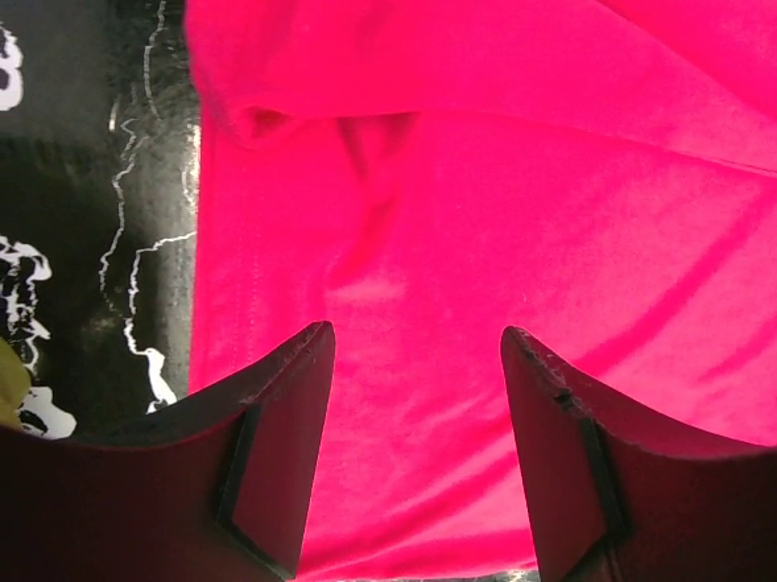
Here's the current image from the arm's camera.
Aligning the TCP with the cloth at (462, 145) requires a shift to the right.
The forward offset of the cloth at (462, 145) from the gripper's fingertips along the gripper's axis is 9.5cm.
